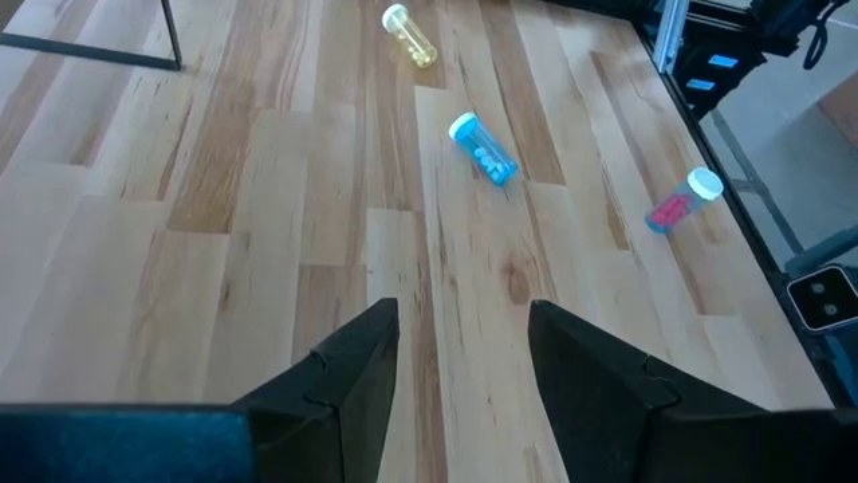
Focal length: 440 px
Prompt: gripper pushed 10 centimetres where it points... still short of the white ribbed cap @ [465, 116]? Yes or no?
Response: Yes.

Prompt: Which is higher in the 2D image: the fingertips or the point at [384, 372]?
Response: The fingertips.

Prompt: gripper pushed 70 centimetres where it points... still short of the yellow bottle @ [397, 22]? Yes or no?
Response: No.

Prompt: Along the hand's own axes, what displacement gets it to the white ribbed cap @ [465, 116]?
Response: 1.7 centimetres right, 3.3 centimetres up and 27.9 centimetres forward.

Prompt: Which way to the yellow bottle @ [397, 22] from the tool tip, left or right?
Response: Left.

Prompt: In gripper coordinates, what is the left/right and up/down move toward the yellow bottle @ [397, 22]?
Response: 4.5 centimetres left and 11.6 centimetres up.

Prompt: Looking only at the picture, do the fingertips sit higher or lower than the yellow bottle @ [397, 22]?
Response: Lower.

